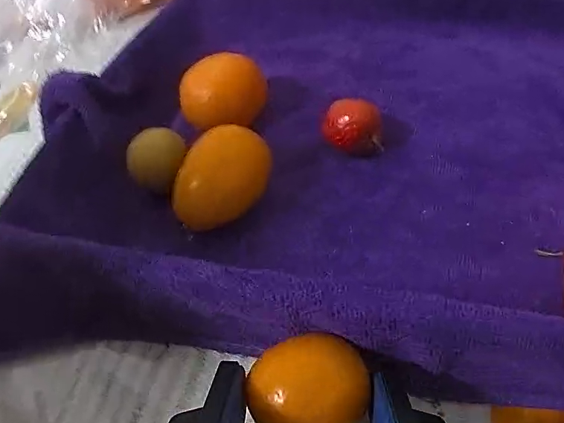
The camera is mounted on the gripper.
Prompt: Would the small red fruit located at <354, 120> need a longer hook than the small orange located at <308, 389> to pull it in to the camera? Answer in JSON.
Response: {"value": "yes"}

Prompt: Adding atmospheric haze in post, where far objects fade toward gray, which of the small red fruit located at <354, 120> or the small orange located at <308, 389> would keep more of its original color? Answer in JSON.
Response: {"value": "the small orange"}

